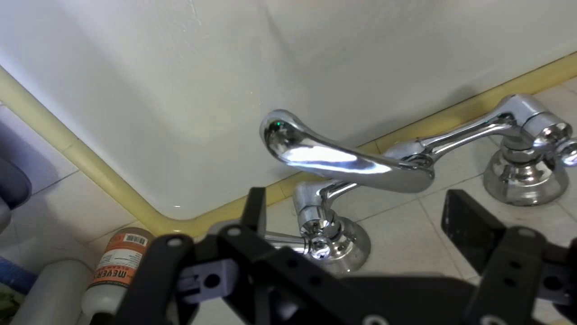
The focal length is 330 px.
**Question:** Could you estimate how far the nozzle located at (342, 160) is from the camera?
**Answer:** 21.7 cm

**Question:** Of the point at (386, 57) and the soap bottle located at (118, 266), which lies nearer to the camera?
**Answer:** the soap bottle located at (118, 266)

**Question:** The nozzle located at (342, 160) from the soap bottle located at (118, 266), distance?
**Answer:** 37.7 cm

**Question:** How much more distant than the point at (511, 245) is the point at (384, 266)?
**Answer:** 24.5 cm

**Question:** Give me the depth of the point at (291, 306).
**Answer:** 8.3 cm

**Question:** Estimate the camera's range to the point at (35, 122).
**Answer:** 39.8 cm

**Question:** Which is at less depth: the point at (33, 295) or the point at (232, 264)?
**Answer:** the point at (232, 264)

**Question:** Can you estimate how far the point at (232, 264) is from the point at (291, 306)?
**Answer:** 3.5 cm

